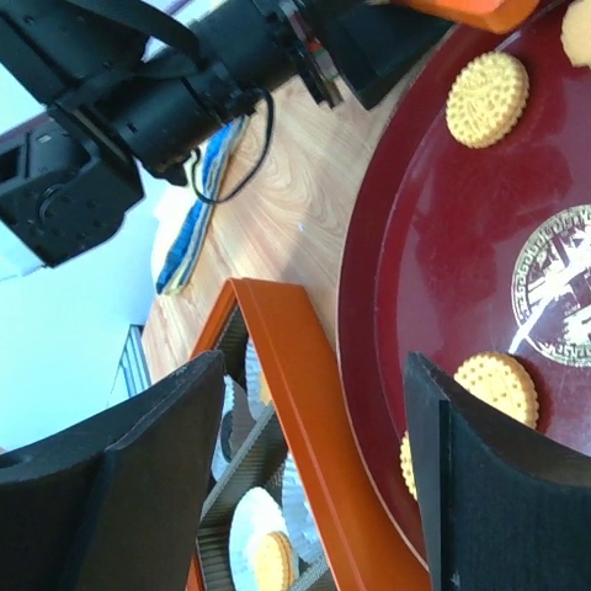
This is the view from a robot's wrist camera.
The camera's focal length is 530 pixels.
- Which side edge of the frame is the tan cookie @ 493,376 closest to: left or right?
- Right.
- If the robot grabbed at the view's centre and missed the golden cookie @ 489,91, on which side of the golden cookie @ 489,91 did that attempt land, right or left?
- Left.
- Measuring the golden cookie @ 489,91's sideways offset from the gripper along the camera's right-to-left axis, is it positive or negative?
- Negative.
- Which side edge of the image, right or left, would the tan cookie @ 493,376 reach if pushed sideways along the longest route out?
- Left.
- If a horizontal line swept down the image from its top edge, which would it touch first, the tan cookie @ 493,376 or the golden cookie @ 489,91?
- The golden cookie.
